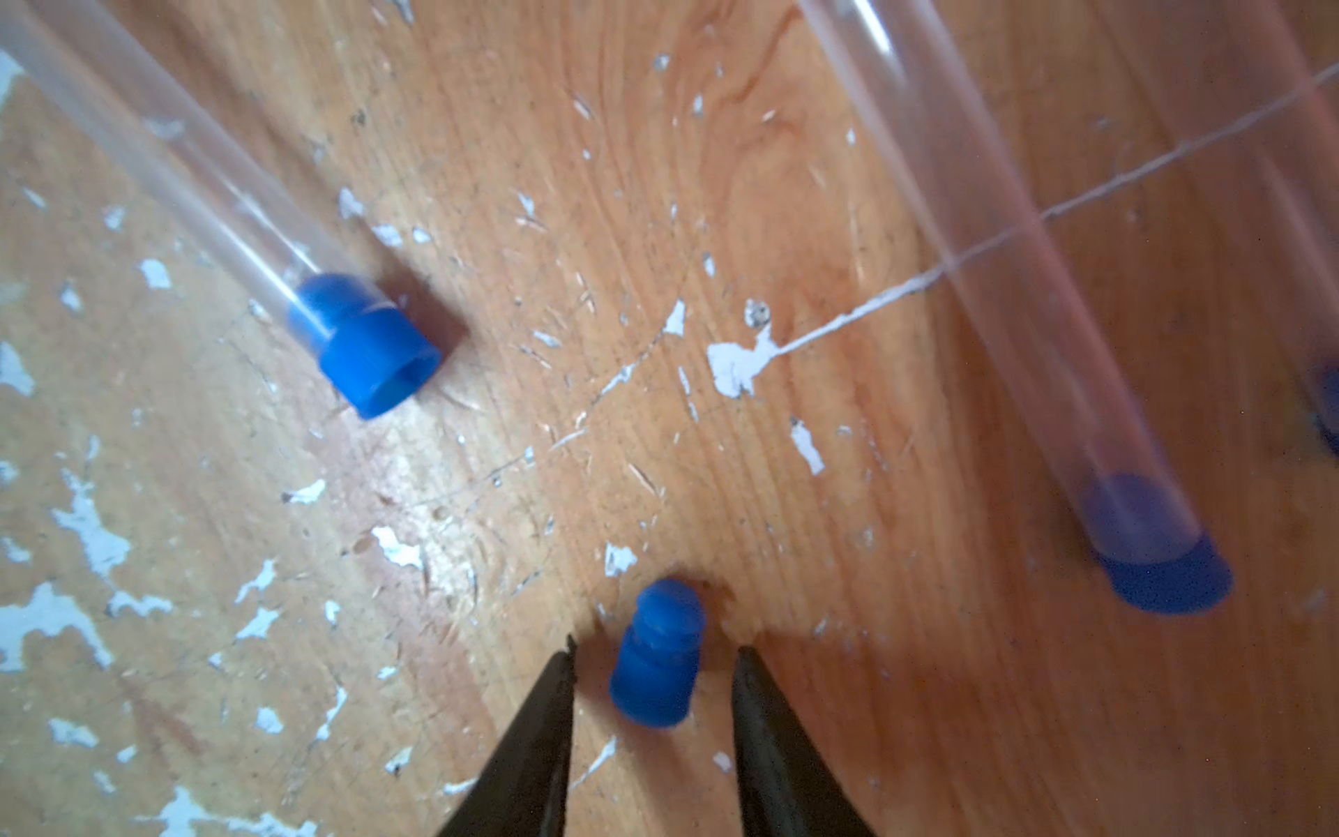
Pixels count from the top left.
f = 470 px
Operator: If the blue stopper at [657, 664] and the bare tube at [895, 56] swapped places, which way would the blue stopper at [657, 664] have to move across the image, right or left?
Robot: right
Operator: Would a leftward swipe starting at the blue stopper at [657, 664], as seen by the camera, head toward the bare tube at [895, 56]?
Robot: no
